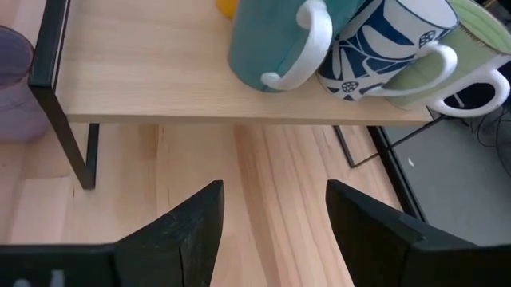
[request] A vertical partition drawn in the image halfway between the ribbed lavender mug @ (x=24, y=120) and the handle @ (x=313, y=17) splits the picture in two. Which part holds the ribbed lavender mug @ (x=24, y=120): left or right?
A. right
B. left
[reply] B
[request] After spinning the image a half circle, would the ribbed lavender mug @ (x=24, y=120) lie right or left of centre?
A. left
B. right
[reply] B
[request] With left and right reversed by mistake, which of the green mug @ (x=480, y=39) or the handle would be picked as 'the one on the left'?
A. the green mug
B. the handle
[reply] A
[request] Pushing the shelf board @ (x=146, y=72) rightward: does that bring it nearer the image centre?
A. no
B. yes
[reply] B
